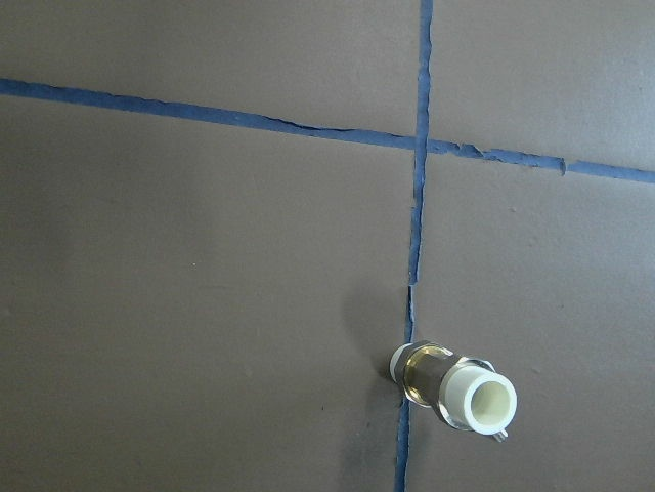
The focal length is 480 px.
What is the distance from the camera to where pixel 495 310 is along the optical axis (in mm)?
367

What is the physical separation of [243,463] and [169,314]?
0.363ft

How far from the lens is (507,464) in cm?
36.4

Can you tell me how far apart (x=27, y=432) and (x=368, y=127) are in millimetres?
297

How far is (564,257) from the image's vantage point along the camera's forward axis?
0.39m

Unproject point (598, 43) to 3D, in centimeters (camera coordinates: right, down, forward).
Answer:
(22.9, -17.4, 40.2)

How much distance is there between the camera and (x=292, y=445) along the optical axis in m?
0.32

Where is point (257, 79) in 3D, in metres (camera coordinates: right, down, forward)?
(-0.049, -0.117, 0.330)

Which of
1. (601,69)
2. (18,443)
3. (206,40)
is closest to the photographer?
(18,443)

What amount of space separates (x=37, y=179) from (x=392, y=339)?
0.26 m

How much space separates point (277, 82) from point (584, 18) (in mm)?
271

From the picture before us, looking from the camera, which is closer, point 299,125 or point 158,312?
point 158,312

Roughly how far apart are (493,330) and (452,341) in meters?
0.04

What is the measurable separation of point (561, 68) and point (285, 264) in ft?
0.92

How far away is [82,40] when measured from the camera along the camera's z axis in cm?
30.4

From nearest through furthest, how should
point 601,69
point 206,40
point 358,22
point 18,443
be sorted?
point 18,443, point 206,40, point 358,22, point 601,69

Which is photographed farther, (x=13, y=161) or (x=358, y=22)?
(x=358, y=22)

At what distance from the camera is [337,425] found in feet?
1.09

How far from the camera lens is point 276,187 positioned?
33.0 centimetres

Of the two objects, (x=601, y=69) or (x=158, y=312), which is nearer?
(x=158, y=312)

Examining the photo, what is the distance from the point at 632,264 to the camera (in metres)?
0.40

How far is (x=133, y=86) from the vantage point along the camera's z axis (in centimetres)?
31.0

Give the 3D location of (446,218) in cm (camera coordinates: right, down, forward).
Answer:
(9.0, -2.3, 36.1)
